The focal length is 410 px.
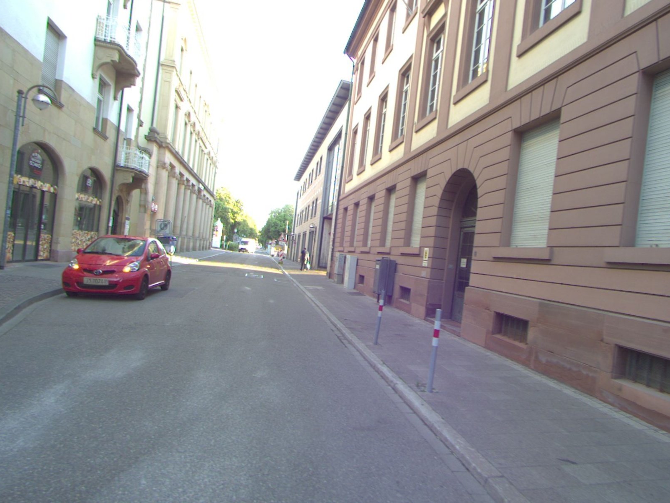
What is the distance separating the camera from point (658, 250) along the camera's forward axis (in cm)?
458

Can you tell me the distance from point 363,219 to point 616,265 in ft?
45.6

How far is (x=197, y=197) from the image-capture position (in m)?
45.8

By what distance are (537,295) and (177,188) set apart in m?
33.7

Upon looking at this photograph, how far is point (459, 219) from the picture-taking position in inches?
425

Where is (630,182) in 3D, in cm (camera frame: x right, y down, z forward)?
(375, -84, 514)

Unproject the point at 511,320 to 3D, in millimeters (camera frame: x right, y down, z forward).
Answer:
(3201, 1207, 7352)

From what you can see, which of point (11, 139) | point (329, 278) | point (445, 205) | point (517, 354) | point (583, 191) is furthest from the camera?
point (329, 278)

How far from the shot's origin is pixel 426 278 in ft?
36.3

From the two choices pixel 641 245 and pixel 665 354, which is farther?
pixel 641 245

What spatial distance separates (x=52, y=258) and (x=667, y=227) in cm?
1701

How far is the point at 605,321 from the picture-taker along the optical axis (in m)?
5.17

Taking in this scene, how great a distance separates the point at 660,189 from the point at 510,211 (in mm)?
2921

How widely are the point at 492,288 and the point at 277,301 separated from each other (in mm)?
6796

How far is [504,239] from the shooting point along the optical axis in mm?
7780

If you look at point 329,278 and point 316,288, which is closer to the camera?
point 316,288

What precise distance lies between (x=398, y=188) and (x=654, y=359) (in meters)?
10.3

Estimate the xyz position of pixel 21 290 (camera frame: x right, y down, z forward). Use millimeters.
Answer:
(-6465, 785, 8758)

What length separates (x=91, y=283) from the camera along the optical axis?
8.89 metres

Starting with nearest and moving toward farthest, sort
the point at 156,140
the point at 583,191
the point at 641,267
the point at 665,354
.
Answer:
1. the point at 665,354
2. the point at 641,267
3. the point at 583,191
4. the point at 156,140

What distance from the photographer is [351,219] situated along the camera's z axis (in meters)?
21.3

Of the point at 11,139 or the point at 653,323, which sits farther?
the point at 11,139

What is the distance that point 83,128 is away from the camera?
15819 mm
